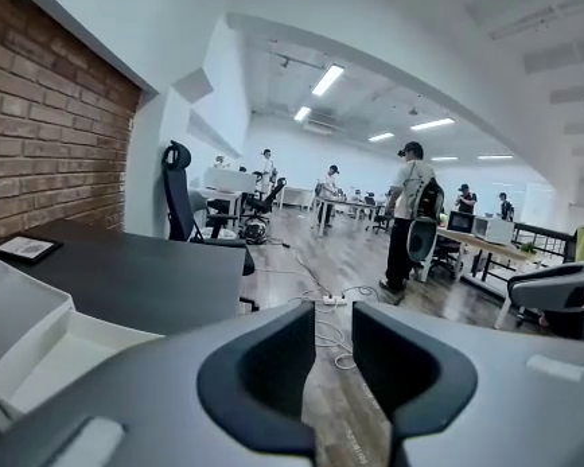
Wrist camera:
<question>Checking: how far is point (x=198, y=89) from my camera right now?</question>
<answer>1.20 meters.</answer>
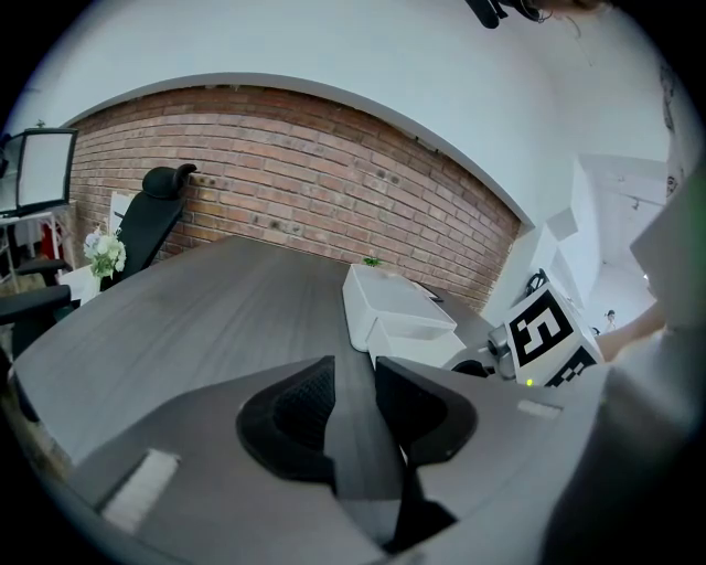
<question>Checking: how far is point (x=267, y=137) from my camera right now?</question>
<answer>0.52 meters.</answer>
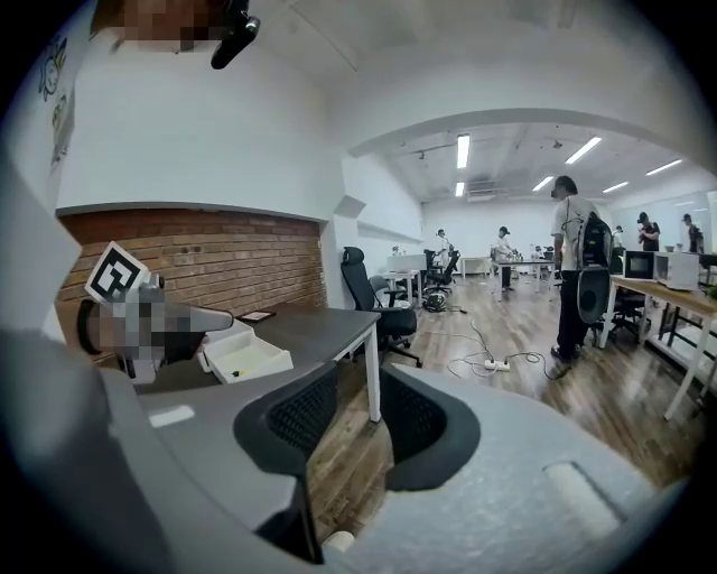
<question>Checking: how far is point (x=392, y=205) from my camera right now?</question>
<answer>3.13 meters.</answer>
